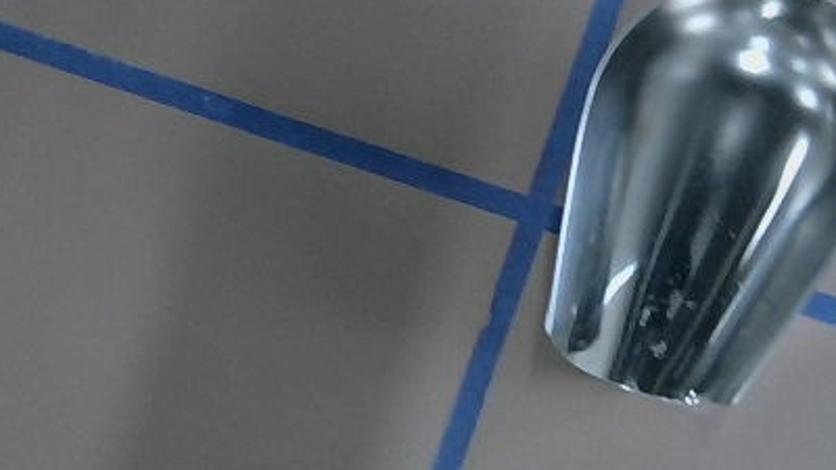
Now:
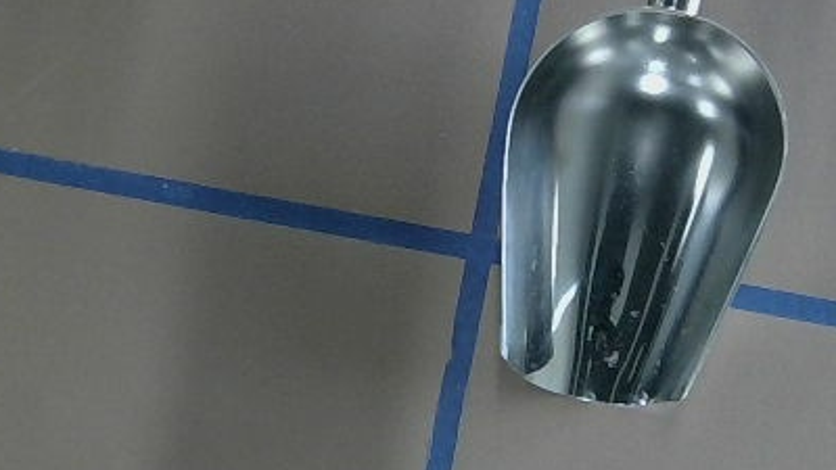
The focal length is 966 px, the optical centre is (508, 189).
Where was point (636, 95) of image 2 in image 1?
[732, 71]
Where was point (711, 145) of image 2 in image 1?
[806, 137]
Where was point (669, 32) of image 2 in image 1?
[781, 8]
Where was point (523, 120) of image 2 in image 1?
[606, 81]
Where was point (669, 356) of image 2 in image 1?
[724, 355]
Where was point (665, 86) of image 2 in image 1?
[765, 67]
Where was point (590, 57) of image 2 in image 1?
[690, 24]
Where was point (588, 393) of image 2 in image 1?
[630, 382]
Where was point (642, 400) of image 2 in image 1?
[688, 396]
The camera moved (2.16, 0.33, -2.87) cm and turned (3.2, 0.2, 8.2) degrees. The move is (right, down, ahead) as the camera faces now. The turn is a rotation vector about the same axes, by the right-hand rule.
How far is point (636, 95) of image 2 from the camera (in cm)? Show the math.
Same point in image 1: (732, 71)
Lens distortion: small
Without the rotation = (732, 71) rotated by (-3.2, -0.2, -8.2) degrees = (712, 95)
Shift in x = 712 − 636 = 76 px
Pixels from centre = 712 − 508 = 204 px
Depth = (focal length × move right − pixels from centre × move ahead) / shift = (966 × 2.16 − 204 × (-2.87)) / 76 = (2086.56 − (-585.48)) / 76 = 2672.04 / 76 = 35.2 cm
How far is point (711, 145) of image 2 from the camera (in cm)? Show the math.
Same point in image 1: (806, 137)
Lens distortion: small
Without the rotation = (806, 137) rotated by (-3.2, -0.2, -8.2) degrees = (795, 149)
Shift in x = 795 − 711 = 84 px
Pixels from centre = 795 − 508 = 287 px
Depth = (focal length × move right − pixels from centre × move ahead) / shift = (966 × 2.16 − 287 × (-2.87)) / 84 = (2086.56 − (-823.69)) / 84 = 2910.25 / 84 = 34.6 cm
